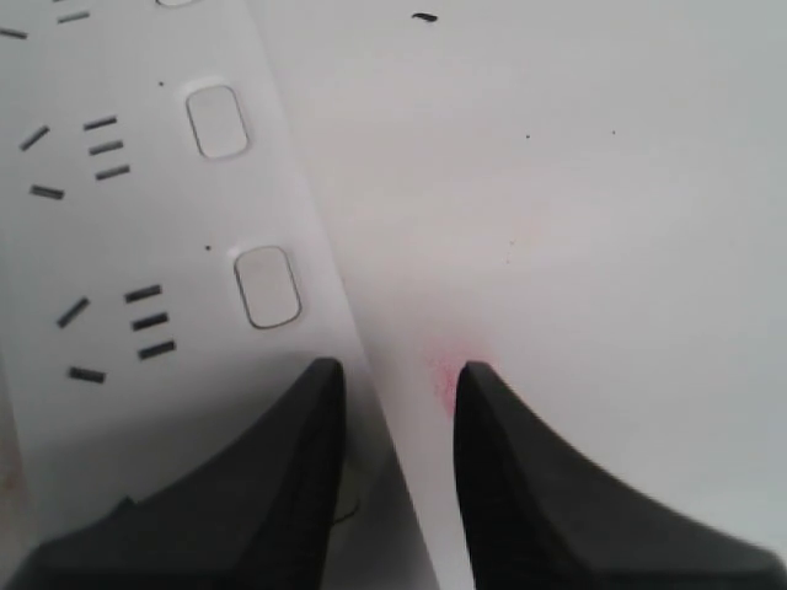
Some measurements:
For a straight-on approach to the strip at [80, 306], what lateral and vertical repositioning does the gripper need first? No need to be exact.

6 cm left; 2 cm up

